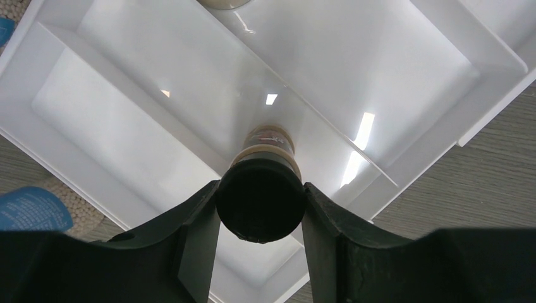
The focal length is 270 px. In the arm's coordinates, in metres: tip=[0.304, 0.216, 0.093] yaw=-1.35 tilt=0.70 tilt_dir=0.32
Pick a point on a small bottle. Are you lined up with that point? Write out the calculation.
Small bottle: at (261, 201)
Going straight down, the gripper lands at: (259, 187)
Gap right in the image ≈ 0.004 m
Gap up in the image ≈ 0.005 m (measured parallel to the ground, though from here the point appears below the landing spot)
Image right, in the arm's axes = (cos(yaw), sin(yaw)) = (cos(-1.35), sin(-1.35)) = (0.219, -0.976)
Image up, in the arm's axes = (-sin(yaw), cos(yaw)) = (0.976, 0.219)
Move = gap right · image right + gap up · image up = 0.004 · (0.219, -0.976) + 0.005 · (0.976, 0.219) = (0.006, -0.003) m
Goal = tip + move = (0.304, 0.216) + (0.006, -0.003) = (0.310, 0.213) m
Distance to move = √(0.006² + (-0.003)²) = 0.007 m
Lined up (within 0.02 m)? 0.007 < 0.02, so yes
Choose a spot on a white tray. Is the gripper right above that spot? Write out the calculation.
White tray: at (126, 126)
Going straight down, the gripper lands at: (259, 187)
Gap right in the image ≈ -0.120 m
Gap up in the image ≈ 0.028 m
Image right, in the arm's axes = (cos(yaw), sin(yaw)) = (cos(-1.35), sin(-1.35)) = (0.219, -0.976)
Image up, in the arm's axes = (-sin(yaw), cos(yaw)) = (0.976, 0.219)
Move = gap right · image right + gap up · image up = -0.120 · (0.219, -0.976) + 0.028 · (0.976, 0.219) = (0.001, 0.123) m
Goal = tip + move = (0.304, 0.216) + (0.001, 0.123) = (0.305, 0.339) m
Distance to move = √(0.001² + 0.123²) = 0.123 m
Lined up (within 0.02 m)? 0.123 ≥ 0.02, so no
